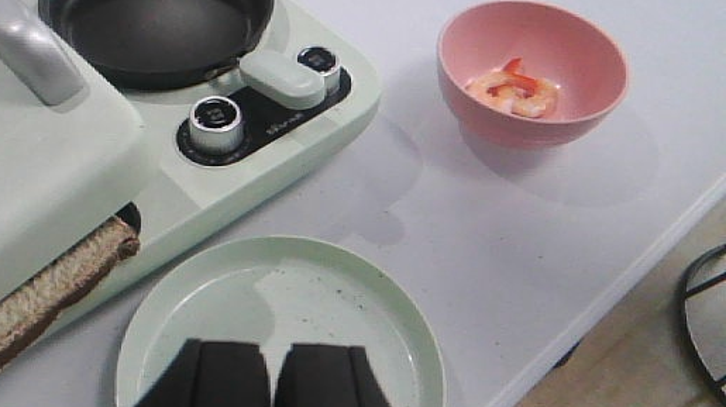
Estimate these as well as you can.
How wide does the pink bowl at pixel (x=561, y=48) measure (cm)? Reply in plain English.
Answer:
The width across the pink bowl at pixel (x=561, y=48) works out to 14.0 cm.
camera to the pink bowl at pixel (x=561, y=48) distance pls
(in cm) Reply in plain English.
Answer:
From the lens, the pink bowl at pixel (x=561, y=48) is about 55.7 cm away.
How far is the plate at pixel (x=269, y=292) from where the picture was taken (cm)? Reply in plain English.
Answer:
Seen from the camera, the plate at pixel (x=269, y=292) lies at a depth of 44.9 cm.
